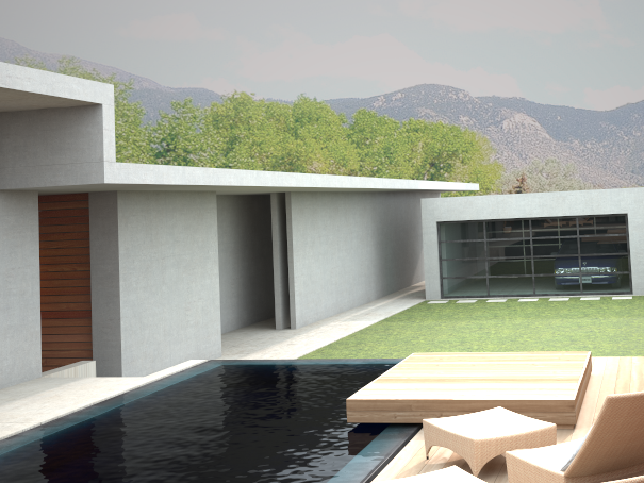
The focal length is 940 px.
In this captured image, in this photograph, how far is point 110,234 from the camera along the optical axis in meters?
14.2

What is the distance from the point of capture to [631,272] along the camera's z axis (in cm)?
2415

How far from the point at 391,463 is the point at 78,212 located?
344 inches

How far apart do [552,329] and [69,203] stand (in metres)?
9.50

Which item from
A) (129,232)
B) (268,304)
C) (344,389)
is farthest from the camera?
(268,304)

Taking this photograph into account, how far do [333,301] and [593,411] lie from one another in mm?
14935

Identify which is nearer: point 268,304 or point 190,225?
point 190,225

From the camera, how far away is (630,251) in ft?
79.2

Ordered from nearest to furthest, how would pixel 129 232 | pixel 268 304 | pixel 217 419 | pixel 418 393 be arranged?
pixel 418 393
pixel 217 419
pixel 129 232
pixel 268 304

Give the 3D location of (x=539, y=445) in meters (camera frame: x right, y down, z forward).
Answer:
(1.56, 1.46, 6.84)

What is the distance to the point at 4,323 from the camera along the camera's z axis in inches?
464

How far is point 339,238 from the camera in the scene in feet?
78.2

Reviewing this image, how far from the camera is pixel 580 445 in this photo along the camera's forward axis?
18.6 feet

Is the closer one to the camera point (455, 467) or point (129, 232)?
point (455, 467)

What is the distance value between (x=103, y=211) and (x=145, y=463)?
6.99m

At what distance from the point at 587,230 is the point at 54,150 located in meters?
16.8

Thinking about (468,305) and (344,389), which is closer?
(344,389)

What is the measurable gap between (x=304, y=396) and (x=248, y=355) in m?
7.24

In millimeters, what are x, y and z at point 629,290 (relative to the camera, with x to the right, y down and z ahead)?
(8041, 1314, 24328)

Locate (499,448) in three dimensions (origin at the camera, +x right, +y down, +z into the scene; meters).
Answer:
(1.25, 1.44, 6.71)

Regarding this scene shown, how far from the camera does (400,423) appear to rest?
28.1ft

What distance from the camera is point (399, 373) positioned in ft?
31.6

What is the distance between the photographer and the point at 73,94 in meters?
10.5
